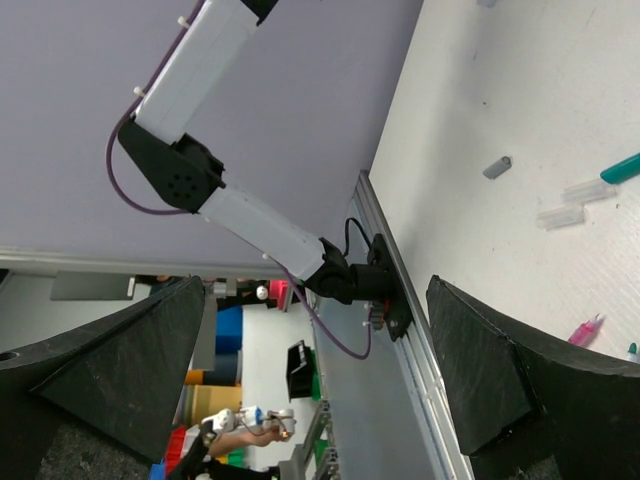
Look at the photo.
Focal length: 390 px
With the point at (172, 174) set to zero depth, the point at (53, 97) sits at 20.5cm.
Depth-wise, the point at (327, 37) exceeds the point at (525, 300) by 31.8cm.
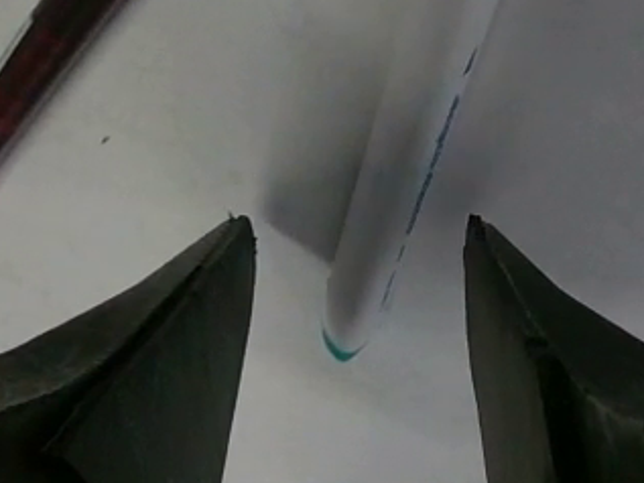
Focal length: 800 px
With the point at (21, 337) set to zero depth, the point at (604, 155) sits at -6.5cm.
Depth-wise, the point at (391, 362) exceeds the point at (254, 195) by 3.4cm.
